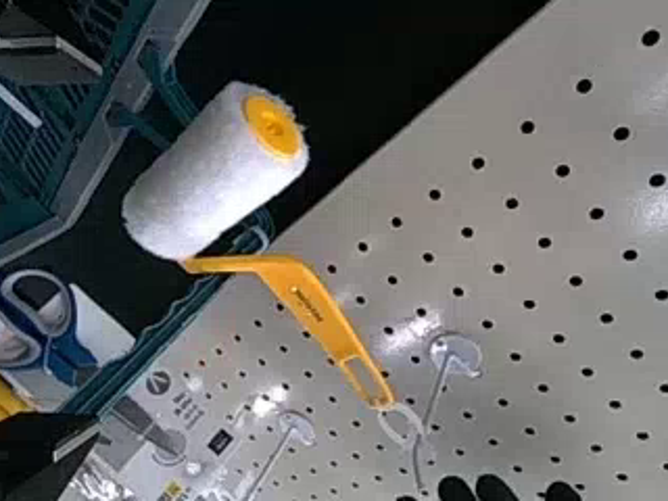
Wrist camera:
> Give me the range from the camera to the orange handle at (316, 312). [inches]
roughly 8.4 inches
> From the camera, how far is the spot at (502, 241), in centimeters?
roughly 25.7 centimeters
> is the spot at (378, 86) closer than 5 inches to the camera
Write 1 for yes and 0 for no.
0
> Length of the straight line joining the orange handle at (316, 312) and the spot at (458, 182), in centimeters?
roughly 10.7 centimeters
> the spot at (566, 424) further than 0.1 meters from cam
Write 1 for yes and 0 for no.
1
